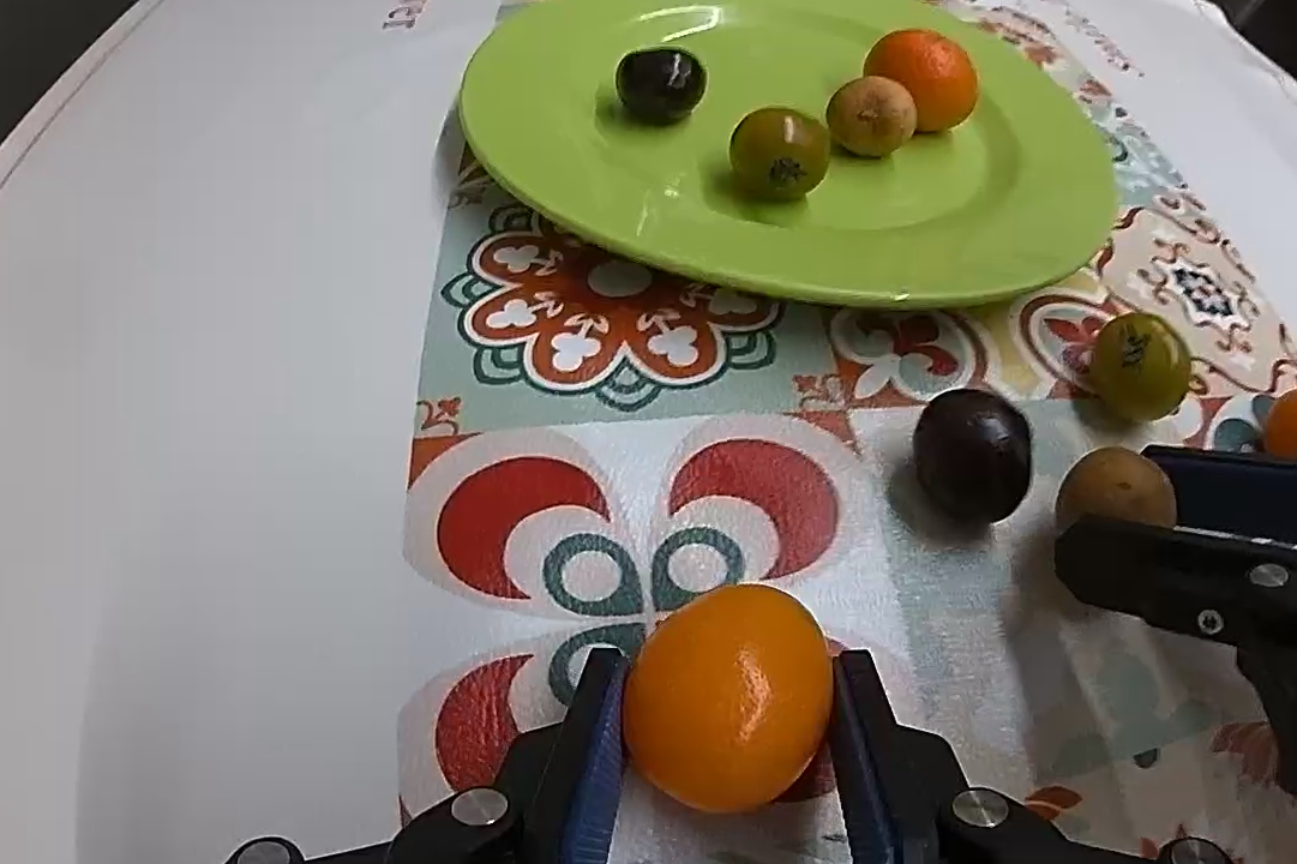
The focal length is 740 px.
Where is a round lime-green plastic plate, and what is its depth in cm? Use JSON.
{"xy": [992, 207], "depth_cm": 20.2}
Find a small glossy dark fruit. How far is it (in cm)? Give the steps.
Pixel: (973, 439)
Opposite edges: (972, 389), (972, 521)
Size in pixels = 521 - 389 = 132 px
Actual size ~ 2.8 cm
Distance from the camera = focal length * actual size / size in pixels = 740 * 2.8 / 132 = 15.7 cm
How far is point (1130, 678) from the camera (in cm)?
14.1
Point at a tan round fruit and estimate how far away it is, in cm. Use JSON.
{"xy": [872, 114], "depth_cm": 19.9}
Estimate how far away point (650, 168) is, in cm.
20.1
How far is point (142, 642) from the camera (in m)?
0.121
